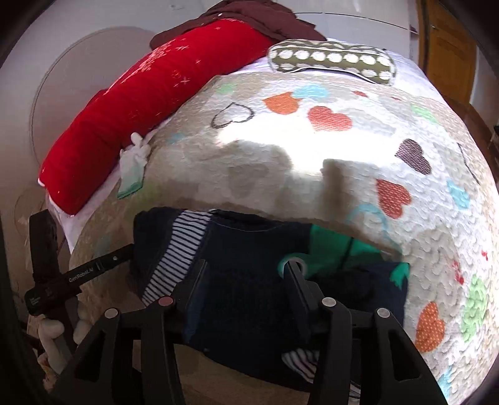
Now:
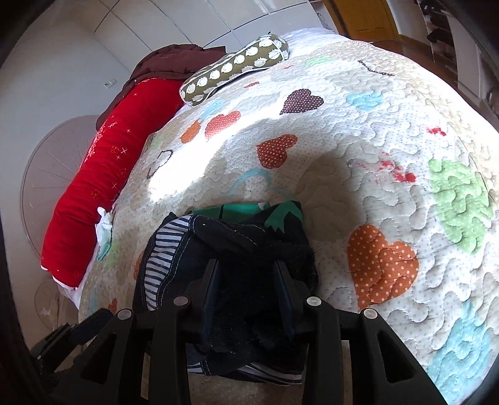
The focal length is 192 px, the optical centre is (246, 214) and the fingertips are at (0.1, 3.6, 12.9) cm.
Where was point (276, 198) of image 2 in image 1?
[389, 250]
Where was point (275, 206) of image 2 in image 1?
[396, 263]
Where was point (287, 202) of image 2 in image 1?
[404, 263]
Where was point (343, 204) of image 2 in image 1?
[428, 281]
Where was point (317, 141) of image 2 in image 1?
[424, 213]
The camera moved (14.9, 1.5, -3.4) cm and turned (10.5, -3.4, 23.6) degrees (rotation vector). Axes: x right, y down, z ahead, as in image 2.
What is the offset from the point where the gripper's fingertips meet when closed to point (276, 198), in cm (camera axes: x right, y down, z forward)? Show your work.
Match in image 1: (389, 250)
Lens distortion: too large to triangulate
Estimated depth ≈ 18.8 cm
Right of the camera = (x - centre x) · depth / focal length = (276 - 246) · 18.8 / 192 = 2.9 cm
Down from the camera = (y - centre y) · depth / focal length = (198 - 214) · 18.8 / 192 = -1.6 cm
From the fingertips = (right, down, depth) - fingertips = (2.9, -1.6, 18.8) - (0.1, 3.6, 12.9) = (2.8, -5.2, 5.9) cm
Would closing now pinch that exact spot? no
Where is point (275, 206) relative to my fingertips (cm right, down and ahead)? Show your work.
Match in image 1: (396, 263)
Lens distortion: too large to triangulate
Estimated depth ≈ 15.4 cm
Right of the camera = (x - centre x) · depth / focal length = (275 - 246) · 15.4 / 192 = 2.3 cm
Down from the camera = (y - centre y) · depth / focal length = (206 - 214) · 15.4 / 192 = -0.6 cm
From the fingertips = (right, down, depth) - fingertips = (2.3, -0.6, 15.4) - (0.1, 3.6, 12.9) = (2.2, -4.2, 2.5) cm
Would closing now pinch that exact spot? no
